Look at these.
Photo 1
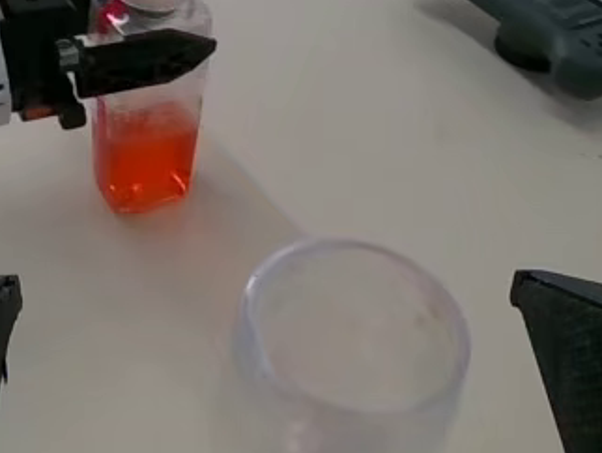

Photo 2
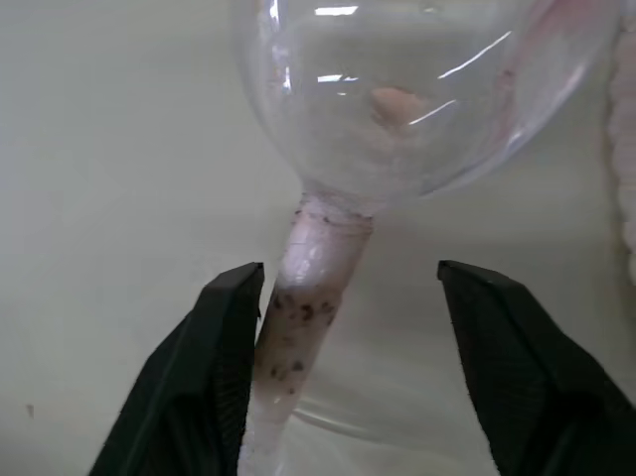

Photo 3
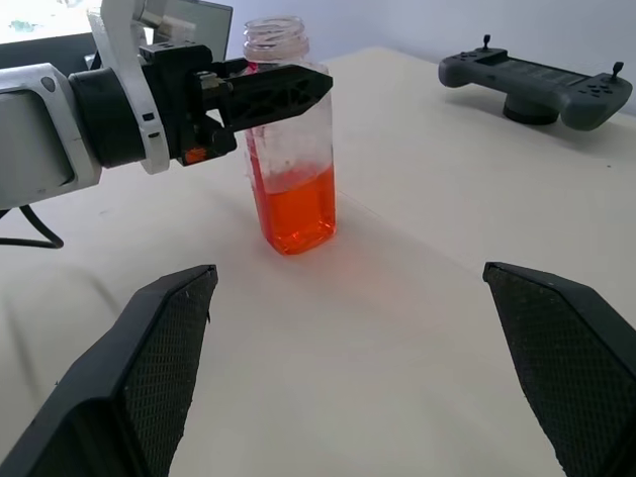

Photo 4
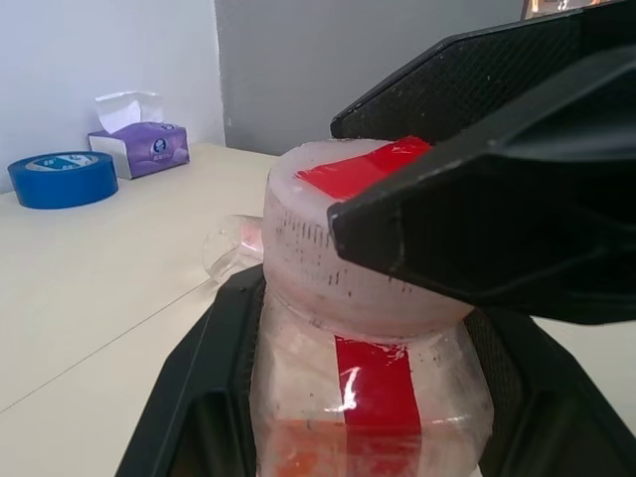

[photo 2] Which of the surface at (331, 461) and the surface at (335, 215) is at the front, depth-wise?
surface at (335, 215)
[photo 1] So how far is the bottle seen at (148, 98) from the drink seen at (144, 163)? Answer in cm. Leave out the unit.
4.9
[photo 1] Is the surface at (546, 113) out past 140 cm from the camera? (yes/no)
no
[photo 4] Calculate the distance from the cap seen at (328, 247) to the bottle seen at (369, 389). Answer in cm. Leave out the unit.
2.4
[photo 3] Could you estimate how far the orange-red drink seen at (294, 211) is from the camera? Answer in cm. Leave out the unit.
29.5
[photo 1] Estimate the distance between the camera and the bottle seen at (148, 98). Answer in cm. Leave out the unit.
38.4
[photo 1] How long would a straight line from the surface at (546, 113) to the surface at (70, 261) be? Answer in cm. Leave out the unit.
37.7
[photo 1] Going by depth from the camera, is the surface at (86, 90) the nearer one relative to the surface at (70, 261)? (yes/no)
yes
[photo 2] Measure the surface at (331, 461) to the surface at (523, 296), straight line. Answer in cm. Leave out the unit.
7.3
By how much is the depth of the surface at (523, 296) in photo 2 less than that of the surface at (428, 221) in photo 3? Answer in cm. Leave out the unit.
25.9
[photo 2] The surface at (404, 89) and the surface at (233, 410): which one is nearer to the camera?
surface at (233, 410)
